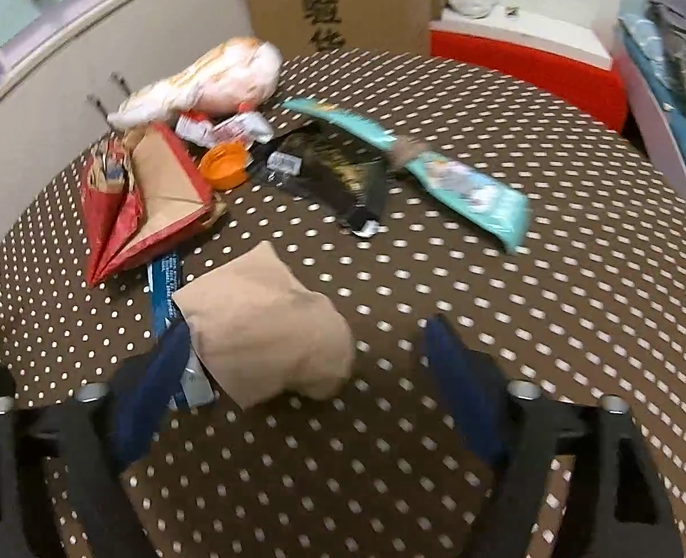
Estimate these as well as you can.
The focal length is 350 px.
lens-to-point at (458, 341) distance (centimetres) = 10.2
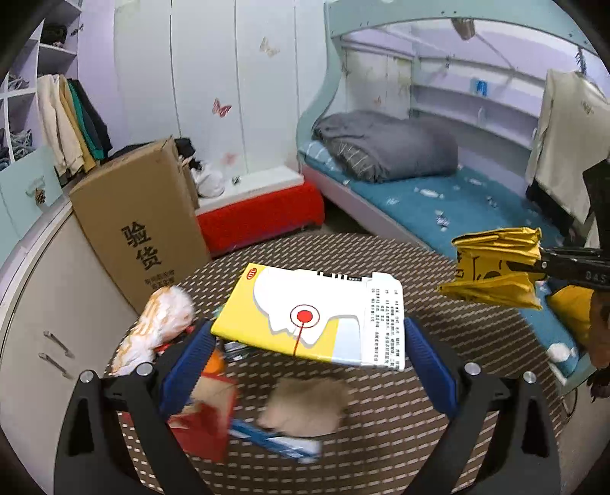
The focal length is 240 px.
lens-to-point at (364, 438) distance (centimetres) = 15.0
